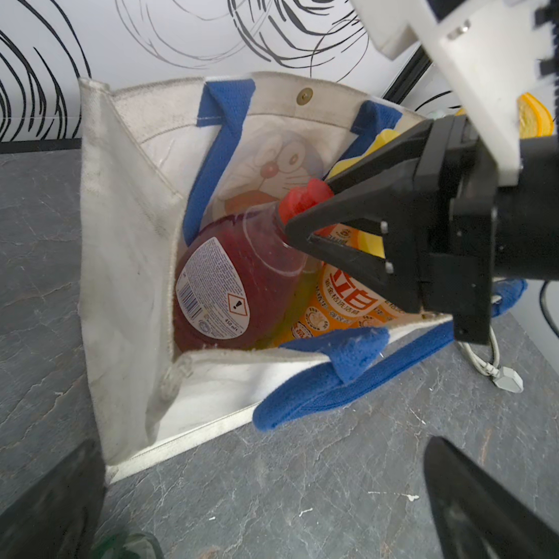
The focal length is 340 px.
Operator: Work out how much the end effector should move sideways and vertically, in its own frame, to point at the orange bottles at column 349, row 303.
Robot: 7.0 cm right; 6.6 cm down.
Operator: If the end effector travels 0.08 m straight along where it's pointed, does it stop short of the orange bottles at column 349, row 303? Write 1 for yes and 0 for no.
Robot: 1
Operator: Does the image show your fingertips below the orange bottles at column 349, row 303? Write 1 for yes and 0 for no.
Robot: 1.
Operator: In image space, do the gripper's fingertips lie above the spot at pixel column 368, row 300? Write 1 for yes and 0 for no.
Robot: 0.
